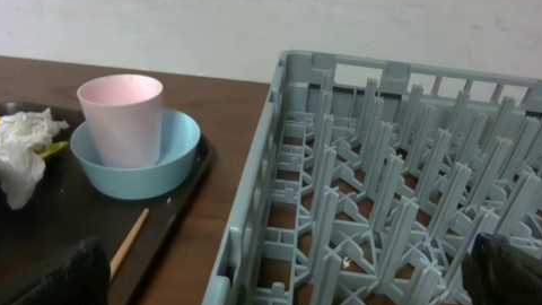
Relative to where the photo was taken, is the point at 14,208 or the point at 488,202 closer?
the point at 14,208

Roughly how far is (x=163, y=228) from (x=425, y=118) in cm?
31.6

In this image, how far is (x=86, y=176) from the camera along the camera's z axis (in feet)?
1.208

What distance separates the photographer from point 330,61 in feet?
1.507

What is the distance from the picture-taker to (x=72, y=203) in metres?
0.336

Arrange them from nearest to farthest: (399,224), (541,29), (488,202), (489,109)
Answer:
(399,224) → (488,202) → (489,109) → (541,29)

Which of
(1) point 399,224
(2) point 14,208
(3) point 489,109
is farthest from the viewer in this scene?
(3) point 489,109

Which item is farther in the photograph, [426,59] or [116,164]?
[426,59]

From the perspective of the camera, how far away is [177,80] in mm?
589

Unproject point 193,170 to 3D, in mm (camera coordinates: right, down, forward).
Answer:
(-79, 18, 381)

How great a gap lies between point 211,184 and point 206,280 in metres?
0.115

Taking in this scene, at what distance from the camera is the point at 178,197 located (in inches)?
13.71

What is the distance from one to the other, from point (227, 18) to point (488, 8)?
1.283ft

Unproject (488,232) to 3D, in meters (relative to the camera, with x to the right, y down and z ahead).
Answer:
(0.148, 0.054, 0.246)

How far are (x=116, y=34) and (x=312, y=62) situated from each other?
33.9 centimetres

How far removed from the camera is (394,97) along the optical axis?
1.543ft

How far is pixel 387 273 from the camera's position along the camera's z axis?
0.888 feet

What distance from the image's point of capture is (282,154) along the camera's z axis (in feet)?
1.346

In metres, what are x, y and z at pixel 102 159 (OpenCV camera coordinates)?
(-0.162, 0.007, 0.355)

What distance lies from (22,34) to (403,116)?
24.57 inches

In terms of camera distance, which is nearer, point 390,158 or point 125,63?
point 390,158

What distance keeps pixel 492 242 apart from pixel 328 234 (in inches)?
7.03

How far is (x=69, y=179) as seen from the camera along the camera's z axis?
0.364 meters
